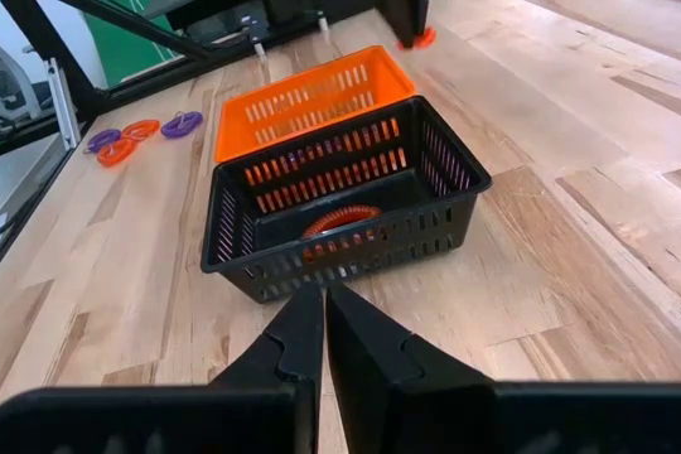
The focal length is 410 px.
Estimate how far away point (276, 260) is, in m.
0.217
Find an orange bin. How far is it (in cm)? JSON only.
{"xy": [356, 83], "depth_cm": 37.5}
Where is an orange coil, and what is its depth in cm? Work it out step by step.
Position in the image: (115, 151)
Endpoints: (98, 161), (137, 142)
Apparent span = √((137 - 98)² + (161 - 142)²) = 43 px
Real span ≈ 5.4 cm
Distance from the camera = focal length × real span / apparent span = 410 × 5.4 / 43 = 51.5 cm
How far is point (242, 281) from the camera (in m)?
0.229
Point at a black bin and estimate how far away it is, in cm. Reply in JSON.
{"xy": [387, 162], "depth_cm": 29.9}
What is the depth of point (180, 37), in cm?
65.6
